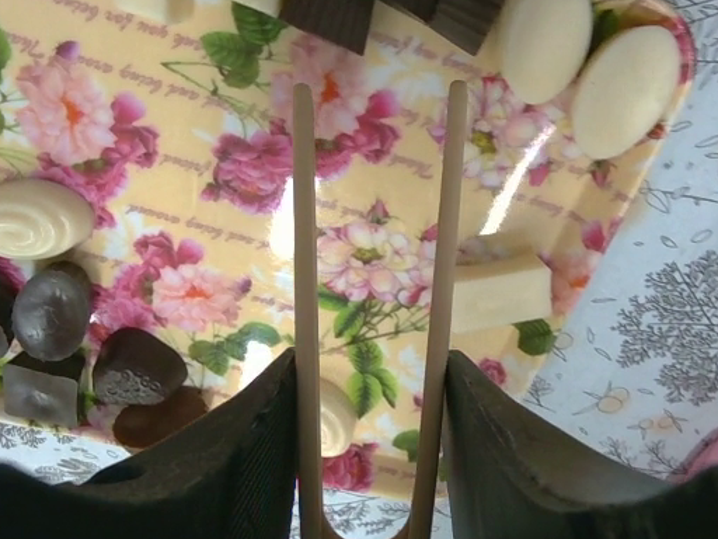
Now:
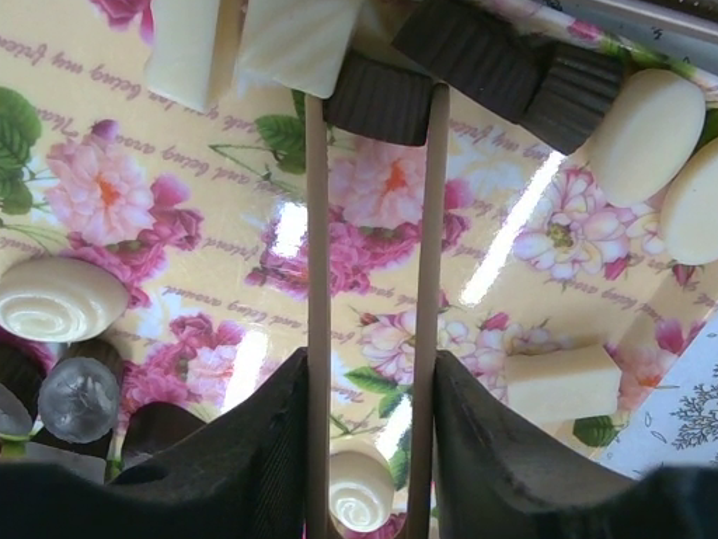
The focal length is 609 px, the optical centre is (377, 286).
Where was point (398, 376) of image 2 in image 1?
[349, 292]
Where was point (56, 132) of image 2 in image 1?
[24, 54]
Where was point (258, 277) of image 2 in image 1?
[212, 192]
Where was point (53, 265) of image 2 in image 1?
[26, 186]
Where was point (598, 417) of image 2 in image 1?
[534, 321]
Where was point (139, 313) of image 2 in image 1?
[105, 234]
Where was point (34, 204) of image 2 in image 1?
[6, 125]
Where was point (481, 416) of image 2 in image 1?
on the gripper
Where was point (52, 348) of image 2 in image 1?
[24, 268]
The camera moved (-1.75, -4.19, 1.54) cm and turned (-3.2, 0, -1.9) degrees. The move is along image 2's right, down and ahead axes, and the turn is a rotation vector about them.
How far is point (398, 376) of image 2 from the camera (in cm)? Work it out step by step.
In image 1: (349, 292)
Lens distortion: small
Without the rotation = (349, 292) rotated by (3.2, 0, 1.9) degrees = (349, 257)
Disparity in y = 257 − 376 = -119 px
Pixels from centre = 257 − 286 = -29 px
Depth = (focal length × move down − pixels from centre × move ahead) / disparity = (609 × (-4.19) − (-29) × 1.54) / (-119) = (-2551.71 − (-44.66)) / (-119) = -2507.05 / (-119) = 21.1 cm
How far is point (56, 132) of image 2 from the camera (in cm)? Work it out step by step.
In image 1: (24, 54)
Lens distortion: small
Without the rotation = (24, 54) rotated by (3.2, 0, 1.9) degrees = (24, 2)
Disparity in y = 2 − 132 = -130 px
Pixels from centre = 2 − 286 = -284 px
Depth = (focal length × move down − pixels from centre × move ahead) / disparity = (609 × (-4.19) − (-284) × 1.54) / (-130) = (-2551.71 − (-437.36)) / (-130) = -2114.35 / (-130) = 16.3 cm
